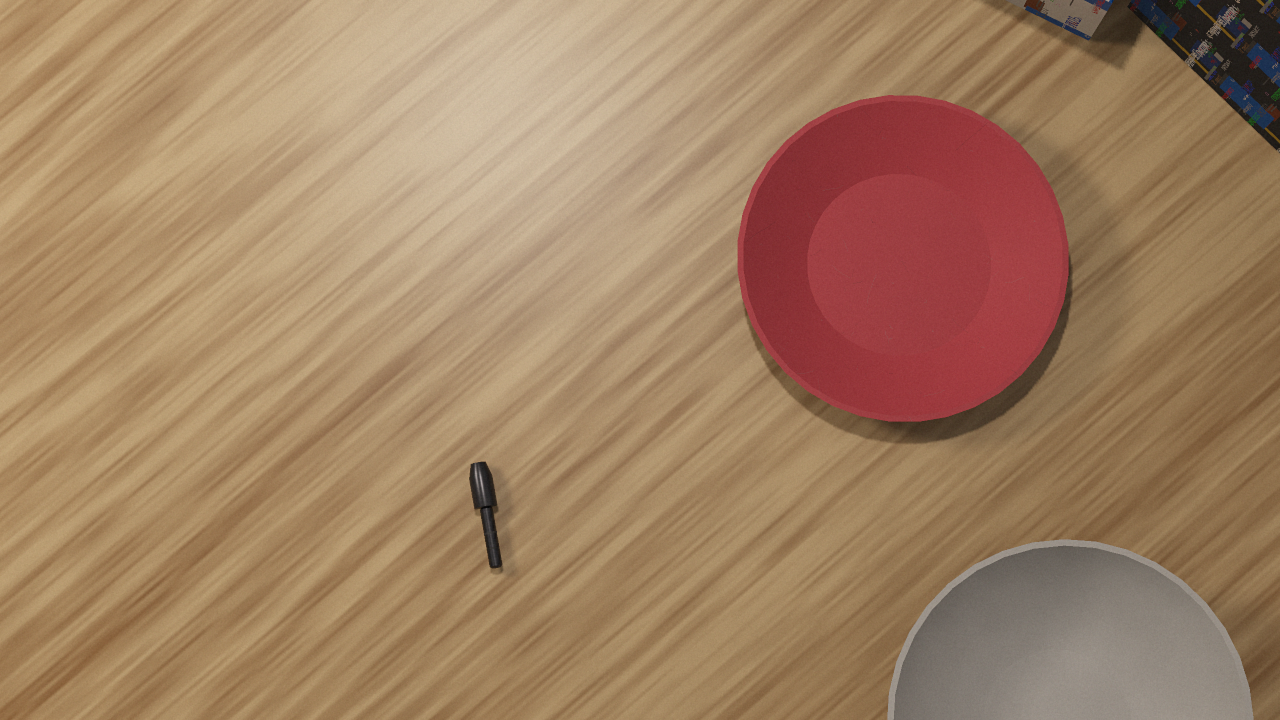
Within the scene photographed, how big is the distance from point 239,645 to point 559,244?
0.250 meters

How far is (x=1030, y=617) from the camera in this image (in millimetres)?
1383

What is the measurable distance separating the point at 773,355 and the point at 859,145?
115mm

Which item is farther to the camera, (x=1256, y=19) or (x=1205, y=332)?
(x=1205, y=332)

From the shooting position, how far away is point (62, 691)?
1.386 metres

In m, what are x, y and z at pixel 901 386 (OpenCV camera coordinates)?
(0.127, 0.013, 1.394)

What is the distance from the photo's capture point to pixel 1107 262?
1.417 metres

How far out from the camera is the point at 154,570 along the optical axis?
139.4cm

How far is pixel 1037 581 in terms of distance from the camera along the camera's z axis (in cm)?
137.2

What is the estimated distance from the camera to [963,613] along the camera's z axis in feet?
4.488

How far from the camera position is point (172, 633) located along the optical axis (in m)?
1.390

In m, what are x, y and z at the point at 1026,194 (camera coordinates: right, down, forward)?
(0.189, -0.081, 1.403)

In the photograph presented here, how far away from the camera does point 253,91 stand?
142.8cm

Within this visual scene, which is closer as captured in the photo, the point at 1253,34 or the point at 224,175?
the point at 1253,34

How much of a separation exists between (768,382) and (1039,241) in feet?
0.489

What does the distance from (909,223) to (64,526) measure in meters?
0.439
